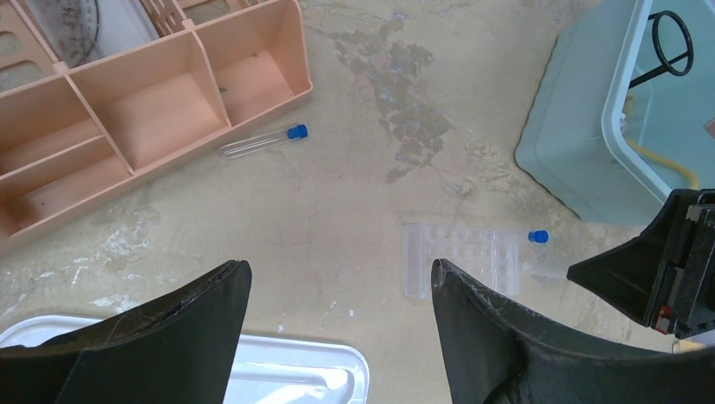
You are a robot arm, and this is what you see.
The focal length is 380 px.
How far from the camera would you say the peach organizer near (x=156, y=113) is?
The camera is 293 mm from the peach organizer near (x=156, y=113).
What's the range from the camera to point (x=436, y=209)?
430 mm, roughly.
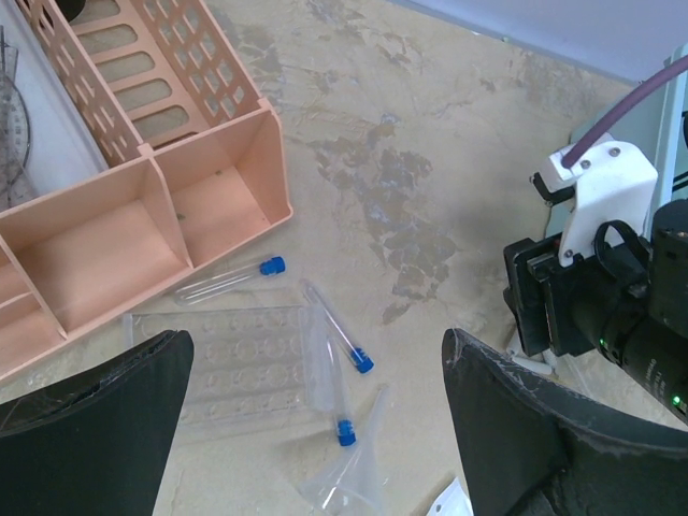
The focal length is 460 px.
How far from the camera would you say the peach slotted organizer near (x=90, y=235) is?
The camera is 280 mm from the peach slotted organizer near (x=90, y=235).
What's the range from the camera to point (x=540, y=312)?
350 mm, roughly.
